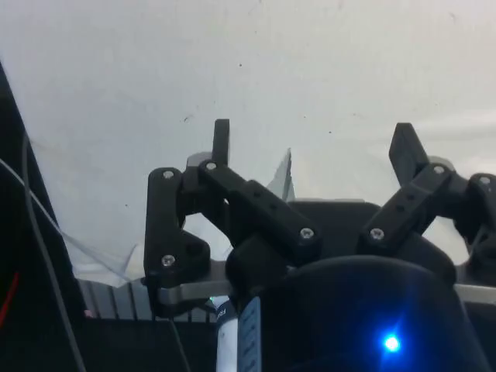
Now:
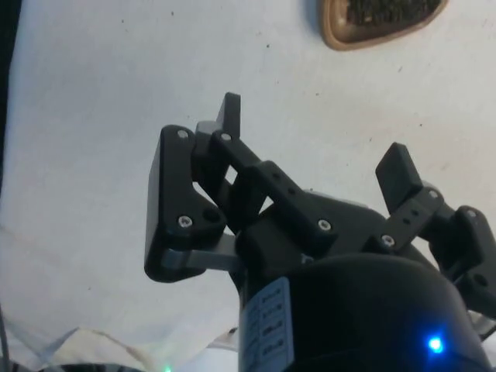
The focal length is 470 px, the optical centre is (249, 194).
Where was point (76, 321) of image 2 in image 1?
[131, 238]
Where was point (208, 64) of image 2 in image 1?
out of view
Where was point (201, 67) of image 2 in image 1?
out of view
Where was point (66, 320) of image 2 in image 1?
[124, 238]
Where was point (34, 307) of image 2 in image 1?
[96, 231]
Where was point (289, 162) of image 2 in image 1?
[208, 44]
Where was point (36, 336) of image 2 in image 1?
[110, 258]
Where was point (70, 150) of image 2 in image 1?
[51, 85]
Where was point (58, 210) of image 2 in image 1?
[70, 139]
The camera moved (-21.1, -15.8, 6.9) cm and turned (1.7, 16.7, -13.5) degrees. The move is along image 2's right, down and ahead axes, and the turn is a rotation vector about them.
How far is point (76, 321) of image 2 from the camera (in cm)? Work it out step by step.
Same point in image 1: (131, 238)
Lens distortion: small
Without the rotation = (131, 238) rotated by (-1.7, -16.7, 13.5) degrees = (-41, 209)
Shift in x = -41 - 76 = -117 px
Pixels from centre = -41 - 249 = -290 px
Depth = (focal length * move right - pixels from centre * move ahead) / shift = (470 * (-21.1) - (-290) * 6.9) / (-117) = (-9917 - (-2001)) / (-117) = -7916 / (-117) = 67.7 cm
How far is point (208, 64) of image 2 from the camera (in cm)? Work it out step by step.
Same point in image 1: out of view, so can't triangulate
Estimated depth: about 39.7 cm
